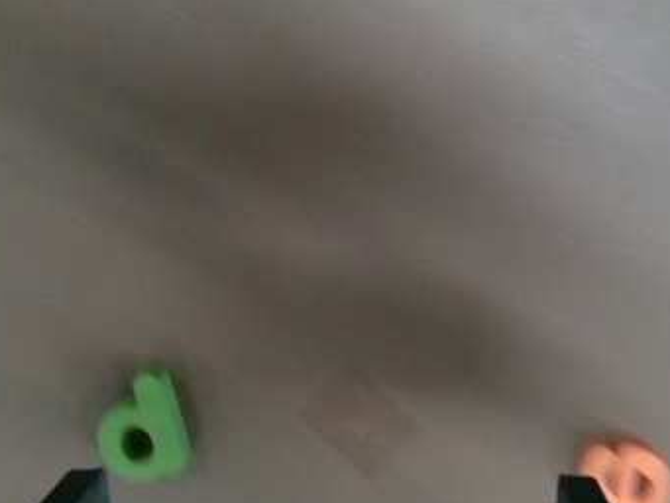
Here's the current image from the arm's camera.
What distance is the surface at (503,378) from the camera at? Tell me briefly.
The surface at (503,378) is at a depth of 217 mm.
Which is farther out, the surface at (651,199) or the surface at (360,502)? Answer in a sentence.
Of the surface at (651,199) and the surface at (360,502), the one farther from the camera is the surface at (360,502).
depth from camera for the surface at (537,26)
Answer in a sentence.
From the viewpoint of this photo, the surface at (537,26) is 191 mm away.
